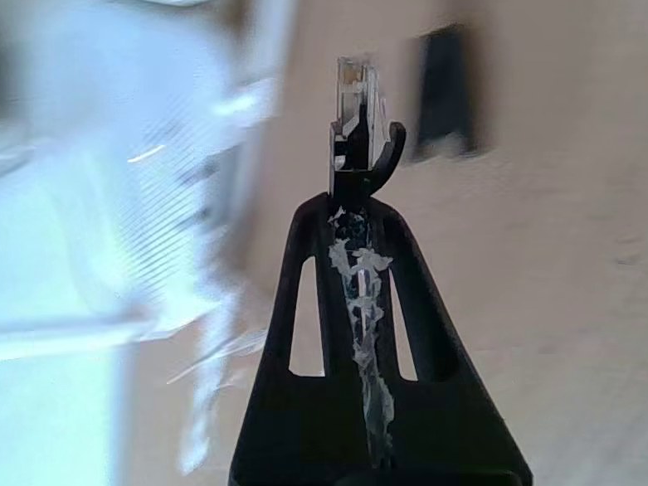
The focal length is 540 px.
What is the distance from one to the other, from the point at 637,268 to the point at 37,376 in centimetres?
47.9

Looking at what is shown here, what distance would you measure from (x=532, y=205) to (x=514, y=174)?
1.6 centimetres

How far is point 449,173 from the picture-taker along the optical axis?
0.272 m

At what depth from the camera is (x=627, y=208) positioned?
0.736 ft

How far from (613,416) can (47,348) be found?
443mm

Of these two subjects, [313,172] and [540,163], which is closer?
[540,163]

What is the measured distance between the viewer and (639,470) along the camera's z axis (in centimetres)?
25.0

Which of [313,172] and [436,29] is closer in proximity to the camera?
[436,29]

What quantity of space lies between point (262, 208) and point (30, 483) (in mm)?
415

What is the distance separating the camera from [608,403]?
0.823 ft

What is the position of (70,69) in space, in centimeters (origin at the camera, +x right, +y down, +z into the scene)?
(-18.0, -12.3, 37.1)

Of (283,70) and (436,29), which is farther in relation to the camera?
(283,70)

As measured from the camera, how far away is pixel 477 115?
25.5cm

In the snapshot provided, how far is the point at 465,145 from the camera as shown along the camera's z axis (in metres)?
0.262

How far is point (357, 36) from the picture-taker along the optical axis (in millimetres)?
284

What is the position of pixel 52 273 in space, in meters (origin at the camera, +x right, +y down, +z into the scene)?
(-0.228, 0.025, 0.440)

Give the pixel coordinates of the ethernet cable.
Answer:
[354, 102]

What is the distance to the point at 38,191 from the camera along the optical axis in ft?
1.307
